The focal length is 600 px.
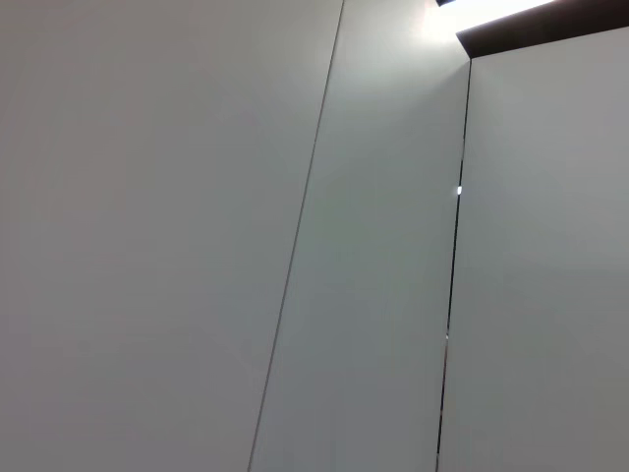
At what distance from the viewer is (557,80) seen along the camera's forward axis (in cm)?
102.4

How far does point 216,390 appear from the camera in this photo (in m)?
0.51

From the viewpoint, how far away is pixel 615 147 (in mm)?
921

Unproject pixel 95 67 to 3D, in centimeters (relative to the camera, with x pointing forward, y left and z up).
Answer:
(42.9, 15.1, 12.2)

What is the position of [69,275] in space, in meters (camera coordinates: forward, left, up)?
(0.402, 0.159, -0.025)

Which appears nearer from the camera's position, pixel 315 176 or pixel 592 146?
pixel 315 176

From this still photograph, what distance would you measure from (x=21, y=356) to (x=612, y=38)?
3.294 feet

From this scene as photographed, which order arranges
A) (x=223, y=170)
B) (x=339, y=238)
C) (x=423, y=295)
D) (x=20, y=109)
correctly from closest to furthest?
(x=20, y=109) < (x=223, y=170) < (x=339, y=238) < (x=423, y=295)

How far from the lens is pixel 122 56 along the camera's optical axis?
44.9cm

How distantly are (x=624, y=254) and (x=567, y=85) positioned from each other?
1.048 ft

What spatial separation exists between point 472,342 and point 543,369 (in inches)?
4.45

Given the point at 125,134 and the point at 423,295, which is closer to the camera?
the point at 125,134

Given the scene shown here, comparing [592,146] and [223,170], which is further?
[592,146]

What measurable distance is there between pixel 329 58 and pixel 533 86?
50.6cm

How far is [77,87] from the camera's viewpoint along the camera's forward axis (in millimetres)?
416

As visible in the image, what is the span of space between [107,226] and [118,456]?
16.2 centimetres

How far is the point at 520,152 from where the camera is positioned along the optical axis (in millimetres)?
1014

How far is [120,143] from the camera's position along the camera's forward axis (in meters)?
0.44

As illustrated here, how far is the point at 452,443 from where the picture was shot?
35.02 inches

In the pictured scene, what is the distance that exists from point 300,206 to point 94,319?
272mm

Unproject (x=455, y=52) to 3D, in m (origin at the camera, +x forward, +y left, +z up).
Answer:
(1.075, -0.263, 0.332)

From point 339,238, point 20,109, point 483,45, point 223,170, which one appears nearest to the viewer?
point 20,109

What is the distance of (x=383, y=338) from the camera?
77.3 cm
